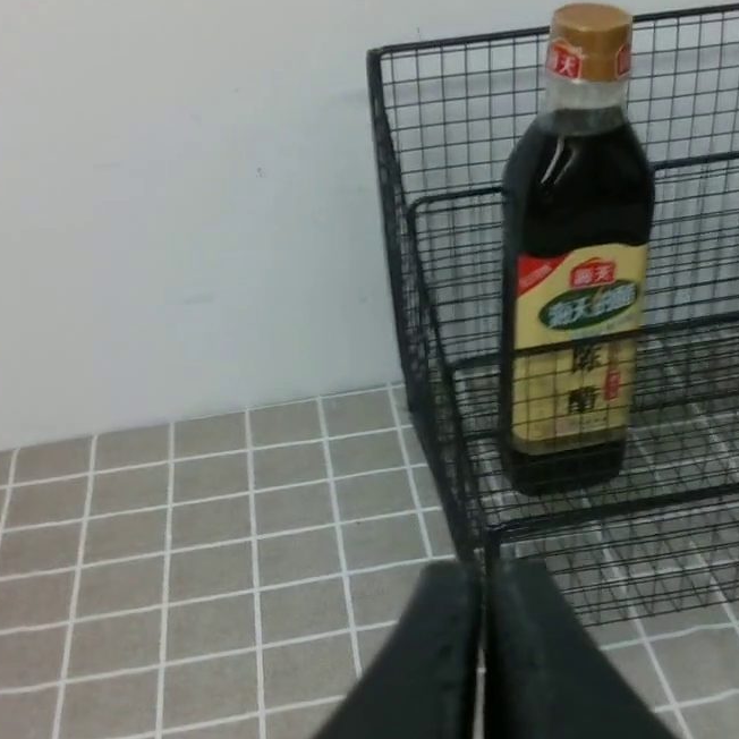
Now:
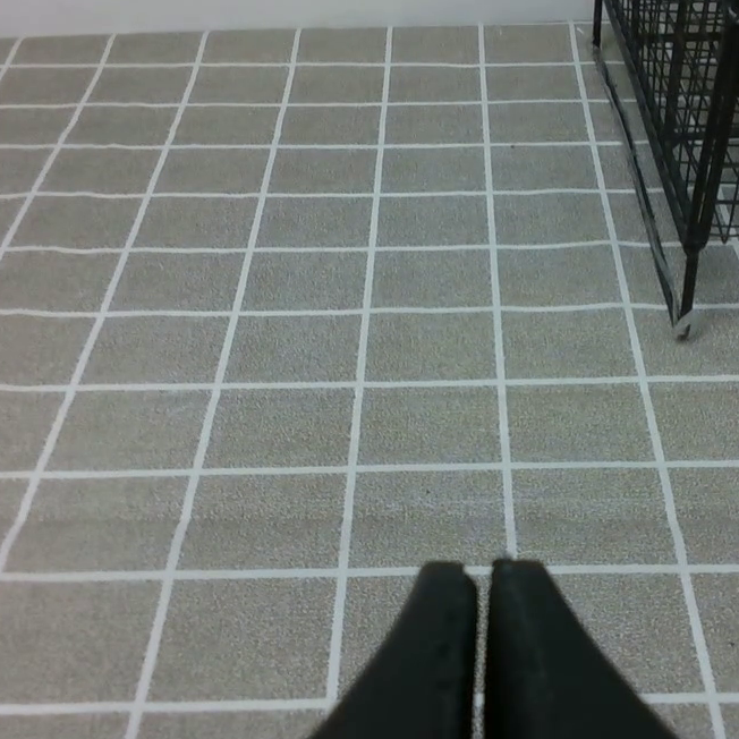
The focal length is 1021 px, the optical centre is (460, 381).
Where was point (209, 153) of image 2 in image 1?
[114, 568]
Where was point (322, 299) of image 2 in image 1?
[221, 709]
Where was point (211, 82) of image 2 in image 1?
[105, 490]
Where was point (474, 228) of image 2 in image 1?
[336, 612]
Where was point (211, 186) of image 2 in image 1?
[119, 604]
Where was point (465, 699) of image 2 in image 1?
on the gripper
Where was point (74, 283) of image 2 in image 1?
[21, 727]
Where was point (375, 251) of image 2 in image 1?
[258, 651]
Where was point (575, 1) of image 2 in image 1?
[394, 373]
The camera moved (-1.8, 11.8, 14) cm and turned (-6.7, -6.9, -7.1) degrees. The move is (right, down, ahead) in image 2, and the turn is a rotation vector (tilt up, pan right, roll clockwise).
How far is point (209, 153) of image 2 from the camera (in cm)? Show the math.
In image 1: (114, 568)
Lens distortion: small
Corrected for the turn = (114, 568) rotated by (6.7, 6.9, 7.1) degrees = (237, 408)
Disparity in y = 408 - 153 = 255 px
Pixels from centre = 408 - 381 = 27 px
Depth = (focal length · move down - pixels from centre · move ahead) / disparity = (1021 · 11.8 - 27 · 14) / 255 = (12047.8 - 378) / 255 = 11669.8 / 255 = 45.8 cm
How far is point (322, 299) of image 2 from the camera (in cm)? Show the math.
In image 1: (221, 709)
Lens distortion: small
Corrected for the turn = (221, 709) rotated by (6.7, 6.9, 7.1) degrees = (323, 553)
Disparity in y = 553 - 299 = 254 px
Pixels from centre = 553 - 381 = 172 px
Depth = (focal length · move down - pixels from centre · move ahead) / disparity = (1021 · 11.8 - 172 · 14) / 254 = (12047.8 - 2408) / 254 = 9639.8 / 254 = 38.0 cm
